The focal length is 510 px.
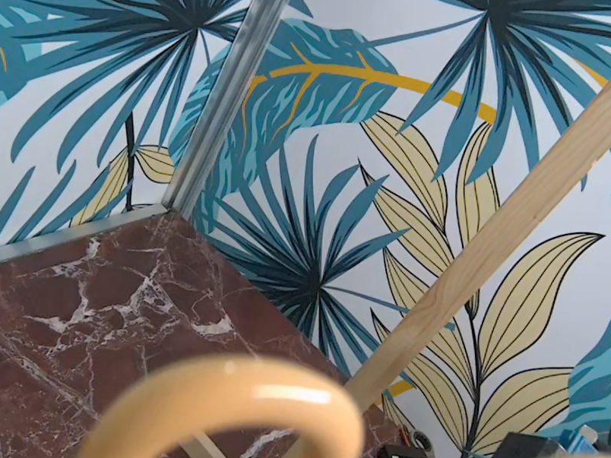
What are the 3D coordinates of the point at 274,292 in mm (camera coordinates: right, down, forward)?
(-55, 96, 826)

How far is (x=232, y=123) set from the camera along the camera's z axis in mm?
792

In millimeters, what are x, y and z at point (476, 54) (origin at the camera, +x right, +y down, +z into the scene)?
(198, -194, 630)

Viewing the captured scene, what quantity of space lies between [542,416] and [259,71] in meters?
0.58

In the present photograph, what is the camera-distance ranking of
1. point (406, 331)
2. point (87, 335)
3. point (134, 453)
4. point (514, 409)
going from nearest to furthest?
1. point (134, 453)
2. point (406, 331)
3. point (87, 335)
4. point (514, 409)

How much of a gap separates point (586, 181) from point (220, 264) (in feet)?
1.57

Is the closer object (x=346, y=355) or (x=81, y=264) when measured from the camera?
(x=81, y=264)

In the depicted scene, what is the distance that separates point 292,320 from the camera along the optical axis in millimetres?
823

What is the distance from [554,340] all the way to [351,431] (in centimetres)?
66.7

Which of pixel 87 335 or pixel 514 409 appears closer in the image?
pixel 87 335

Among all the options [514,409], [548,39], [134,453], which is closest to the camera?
[134,453]

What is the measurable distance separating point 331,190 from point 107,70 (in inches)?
13.40

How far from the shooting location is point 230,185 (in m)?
0.82

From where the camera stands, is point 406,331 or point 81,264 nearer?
point 406,331

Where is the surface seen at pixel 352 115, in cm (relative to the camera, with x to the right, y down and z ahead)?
(5.9, -14.5, 71.0)

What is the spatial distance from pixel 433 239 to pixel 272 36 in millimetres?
350

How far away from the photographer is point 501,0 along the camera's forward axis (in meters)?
0.61

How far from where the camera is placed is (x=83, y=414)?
18.20 inches

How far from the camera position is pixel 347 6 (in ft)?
2.24

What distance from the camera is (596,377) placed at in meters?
0.65

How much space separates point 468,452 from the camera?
2.434 feet

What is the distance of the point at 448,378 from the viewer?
28.72 inches

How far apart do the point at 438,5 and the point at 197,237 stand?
0.45m
